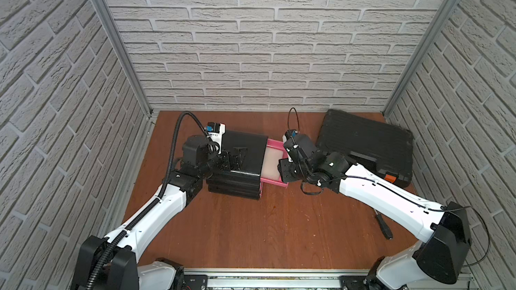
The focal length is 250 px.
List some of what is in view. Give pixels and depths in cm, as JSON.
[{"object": "black drawer cabinet", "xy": [242, 180], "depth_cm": 81.2}]
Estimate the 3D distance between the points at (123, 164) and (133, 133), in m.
0.148
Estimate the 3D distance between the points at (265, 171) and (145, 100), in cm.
72.4
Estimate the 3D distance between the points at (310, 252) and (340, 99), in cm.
72.5
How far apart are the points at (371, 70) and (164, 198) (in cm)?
100.3
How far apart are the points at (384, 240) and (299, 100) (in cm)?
69.4
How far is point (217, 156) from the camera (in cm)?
71.9
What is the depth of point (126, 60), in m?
1.024
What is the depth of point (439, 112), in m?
0.916
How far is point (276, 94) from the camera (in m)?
1.214
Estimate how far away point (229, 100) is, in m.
1.230
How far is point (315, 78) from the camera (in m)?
1.134
